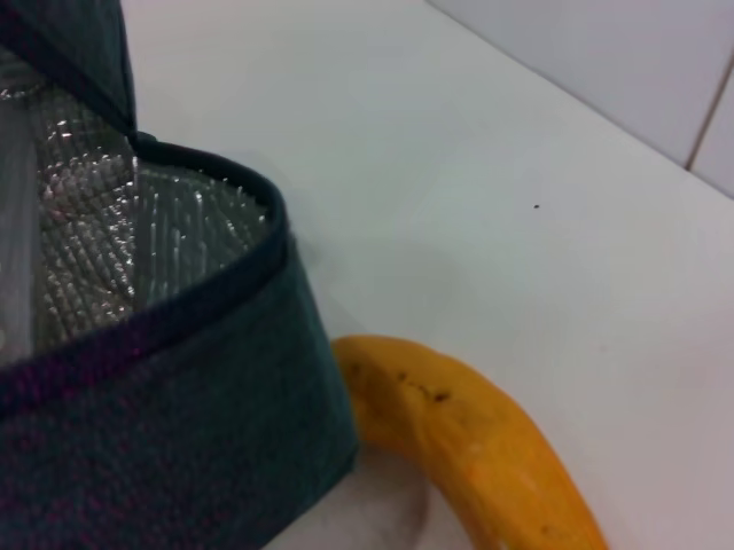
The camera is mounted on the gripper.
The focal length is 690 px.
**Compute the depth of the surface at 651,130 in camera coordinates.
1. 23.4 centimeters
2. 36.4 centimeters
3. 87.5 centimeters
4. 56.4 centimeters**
2. 36.4 centimeters

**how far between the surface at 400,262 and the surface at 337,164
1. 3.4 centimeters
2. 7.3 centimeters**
2. 7.3 centimeters

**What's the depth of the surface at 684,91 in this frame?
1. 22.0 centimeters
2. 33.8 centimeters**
2. 33.8 centimeters

